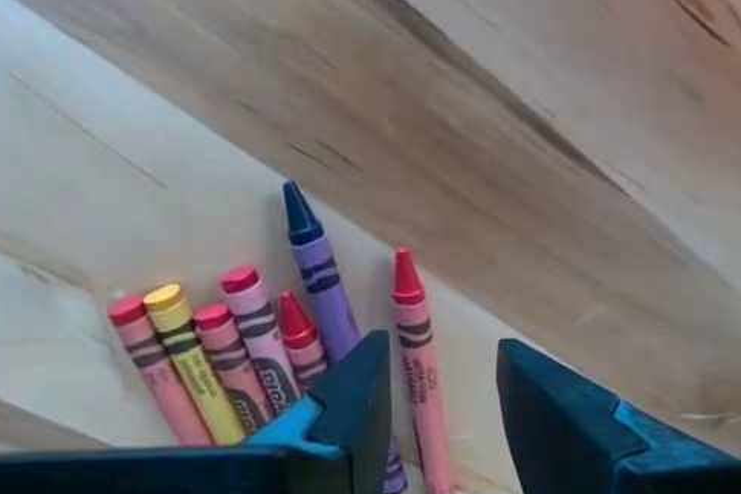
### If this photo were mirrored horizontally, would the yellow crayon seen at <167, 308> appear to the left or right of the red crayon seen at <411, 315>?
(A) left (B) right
(B)

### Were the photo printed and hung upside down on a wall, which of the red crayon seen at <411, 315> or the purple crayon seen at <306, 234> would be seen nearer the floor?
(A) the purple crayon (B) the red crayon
(A)

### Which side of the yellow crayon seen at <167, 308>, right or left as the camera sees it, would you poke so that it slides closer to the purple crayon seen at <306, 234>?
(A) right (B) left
(B)

